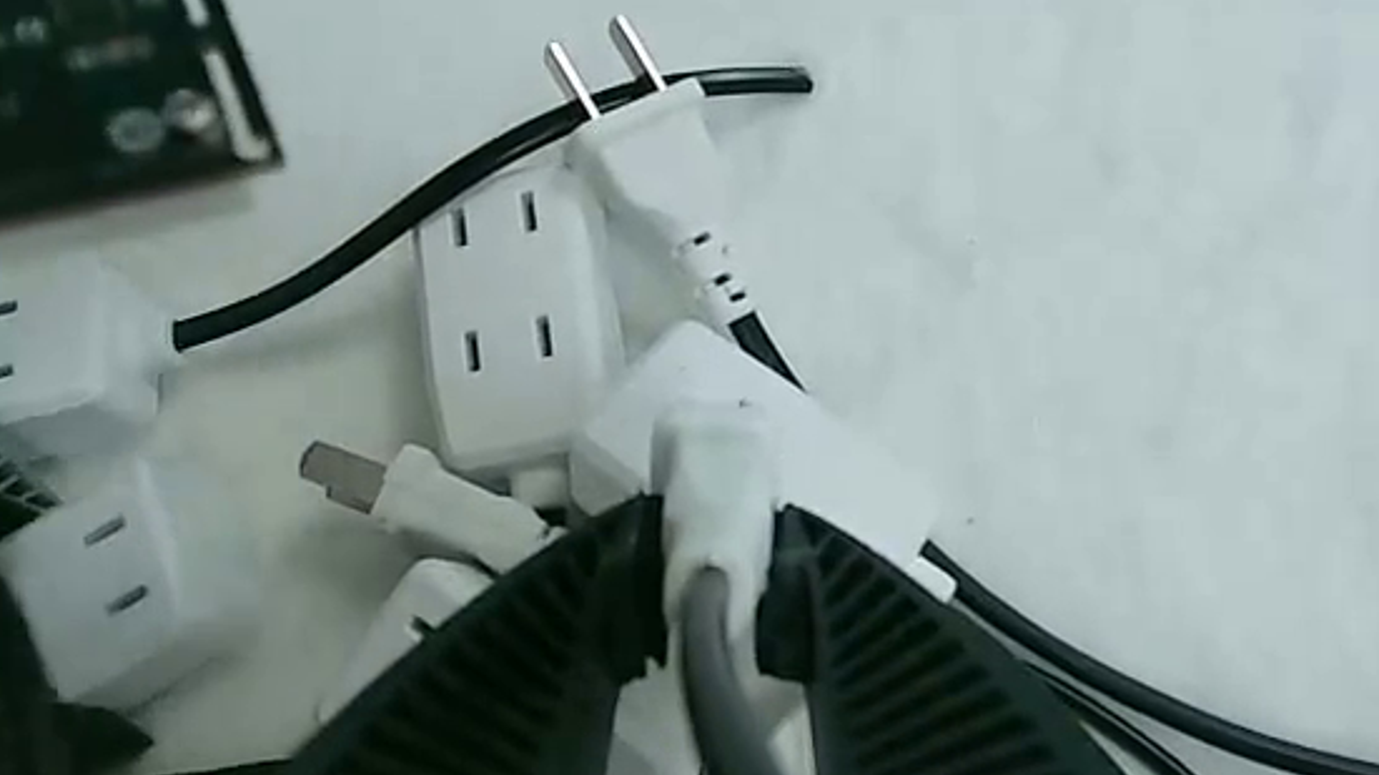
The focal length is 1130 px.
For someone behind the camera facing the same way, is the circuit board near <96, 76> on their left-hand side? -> Yes
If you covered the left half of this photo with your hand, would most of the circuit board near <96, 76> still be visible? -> No
